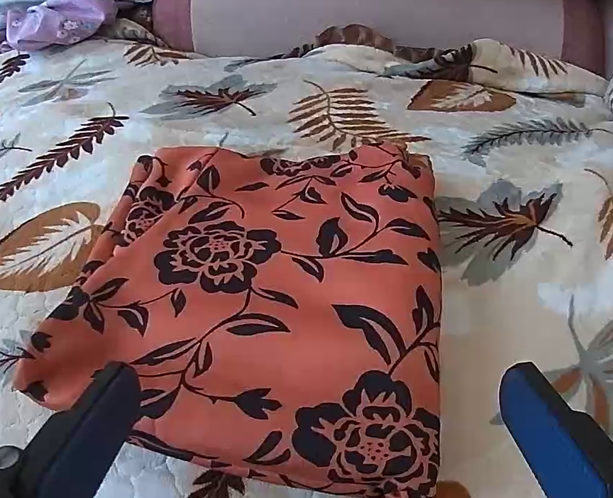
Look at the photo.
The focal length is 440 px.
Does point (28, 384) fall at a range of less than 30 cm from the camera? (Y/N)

Y

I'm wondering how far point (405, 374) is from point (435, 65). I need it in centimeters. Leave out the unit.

49.2

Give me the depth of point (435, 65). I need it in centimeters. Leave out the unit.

56.1

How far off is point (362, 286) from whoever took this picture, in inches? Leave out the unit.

9.9

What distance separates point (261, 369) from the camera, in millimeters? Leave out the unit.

217

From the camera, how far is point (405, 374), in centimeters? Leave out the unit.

21.5

